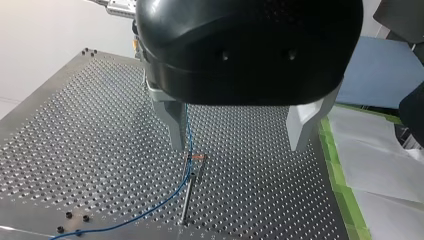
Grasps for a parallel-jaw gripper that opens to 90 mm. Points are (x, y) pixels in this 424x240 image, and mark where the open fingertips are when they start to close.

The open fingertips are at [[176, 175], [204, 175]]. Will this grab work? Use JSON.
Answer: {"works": true}

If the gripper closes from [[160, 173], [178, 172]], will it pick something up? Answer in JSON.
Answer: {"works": false, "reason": "misses"}

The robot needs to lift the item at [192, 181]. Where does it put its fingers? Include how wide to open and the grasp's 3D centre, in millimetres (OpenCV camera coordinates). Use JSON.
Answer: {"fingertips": [[174, 175], [207, 177]], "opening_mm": 59, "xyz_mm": [-42, 82, 534]}

